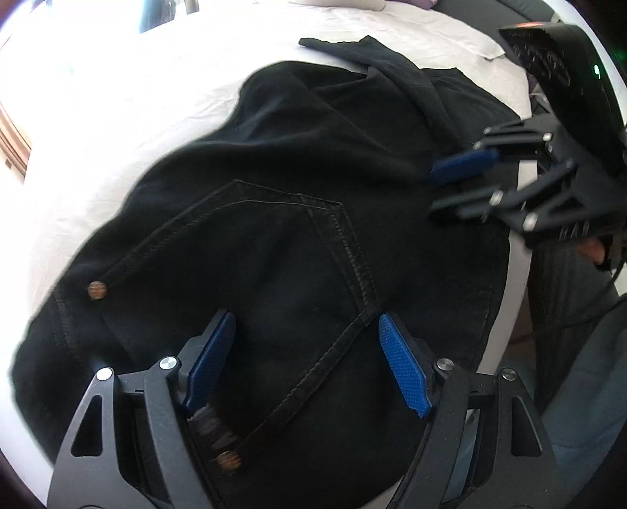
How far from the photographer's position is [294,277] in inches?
4.93

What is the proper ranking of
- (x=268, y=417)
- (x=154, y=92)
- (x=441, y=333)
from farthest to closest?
(x=154, y=92), (x=441, y=333), (x=268, y=417)

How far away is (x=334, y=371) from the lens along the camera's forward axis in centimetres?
11.0

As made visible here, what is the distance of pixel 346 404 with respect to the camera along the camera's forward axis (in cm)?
10.2

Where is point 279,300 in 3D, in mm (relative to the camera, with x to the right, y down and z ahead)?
(-15, 23, 121)

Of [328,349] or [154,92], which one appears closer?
[328,349]

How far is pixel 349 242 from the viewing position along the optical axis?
132 millimetres

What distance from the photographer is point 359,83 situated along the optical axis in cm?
18.8

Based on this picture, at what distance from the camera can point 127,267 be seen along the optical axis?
10.6 centimetres

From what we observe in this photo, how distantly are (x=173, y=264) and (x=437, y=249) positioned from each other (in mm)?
158

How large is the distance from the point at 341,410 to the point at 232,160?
0.15 metres

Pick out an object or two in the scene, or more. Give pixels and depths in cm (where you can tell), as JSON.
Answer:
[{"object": "copper rivet", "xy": [229, 458]}, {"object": "black pants", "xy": [274, 188], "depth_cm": 13.6}, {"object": "back pocket", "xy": [250, 274], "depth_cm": 12.4}]

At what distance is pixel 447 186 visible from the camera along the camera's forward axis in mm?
163

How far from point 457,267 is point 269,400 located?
0.459ft

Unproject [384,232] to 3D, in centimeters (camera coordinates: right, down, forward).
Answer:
(4.5, -1.3, 13.8)

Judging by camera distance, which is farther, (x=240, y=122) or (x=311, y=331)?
(x=240, y=122)

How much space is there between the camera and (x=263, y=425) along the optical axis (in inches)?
3.69

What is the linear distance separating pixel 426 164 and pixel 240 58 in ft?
1.17
